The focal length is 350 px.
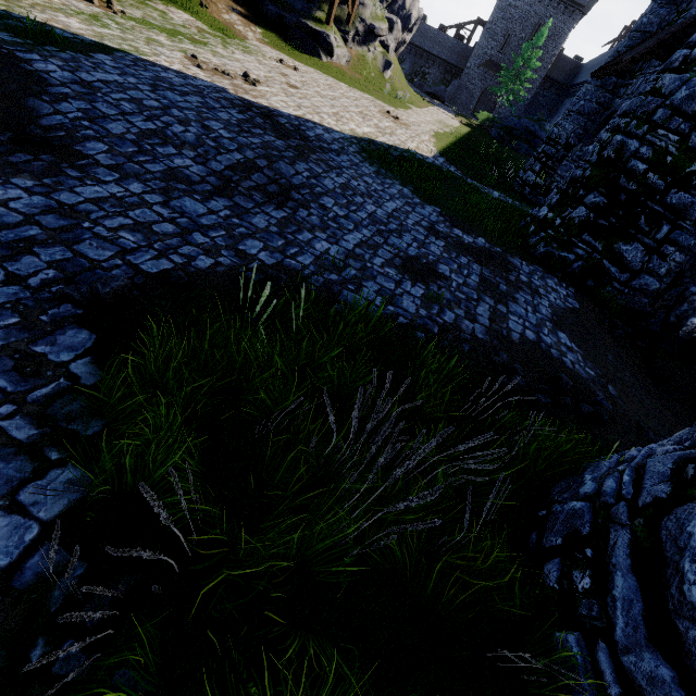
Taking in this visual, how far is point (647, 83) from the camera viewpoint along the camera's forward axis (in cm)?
891

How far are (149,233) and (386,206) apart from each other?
19.1 ft

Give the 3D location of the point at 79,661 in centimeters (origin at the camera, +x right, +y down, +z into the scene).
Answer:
(-137, 160, 178)

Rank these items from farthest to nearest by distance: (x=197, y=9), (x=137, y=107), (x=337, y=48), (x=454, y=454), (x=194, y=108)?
(x=337, y=48), (x=197, y=9), (x=194, y=108), (x=137, y=107), (x=454, y=454)

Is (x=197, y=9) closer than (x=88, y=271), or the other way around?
(x=88, y=271)

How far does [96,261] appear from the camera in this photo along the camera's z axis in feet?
11.9

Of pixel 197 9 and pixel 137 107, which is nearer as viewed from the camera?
pixel 137 107

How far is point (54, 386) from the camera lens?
2635 millimetres

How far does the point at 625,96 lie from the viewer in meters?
12.6

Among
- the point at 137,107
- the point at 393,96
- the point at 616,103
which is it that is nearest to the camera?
the point at 137,107

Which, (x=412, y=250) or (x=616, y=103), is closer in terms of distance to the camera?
(x=412, y=250)

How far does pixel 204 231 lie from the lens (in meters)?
4.87

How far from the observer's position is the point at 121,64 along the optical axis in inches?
288

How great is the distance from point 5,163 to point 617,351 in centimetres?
1132

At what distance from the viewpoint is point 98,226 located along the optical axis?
13.1 ft

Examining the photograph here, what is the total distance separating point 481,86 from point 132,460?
206ft

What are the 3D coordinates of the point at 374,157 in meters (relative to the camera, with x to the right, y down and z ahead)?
(0.86, -6.20, 11.30)

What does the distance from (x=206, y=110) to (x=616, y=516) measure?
950 cm

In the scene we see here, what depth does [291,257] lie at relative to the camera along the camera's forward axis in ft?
17.3

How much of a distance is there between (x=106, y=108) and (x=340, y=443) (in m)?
6.95

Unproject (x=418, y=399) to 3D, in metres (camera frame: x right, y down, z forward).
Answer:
(0.75, 0.55, 3.73)

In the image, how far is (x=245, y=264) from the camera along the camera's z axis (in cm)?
469

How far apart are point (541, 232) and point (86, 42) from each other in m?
12.1
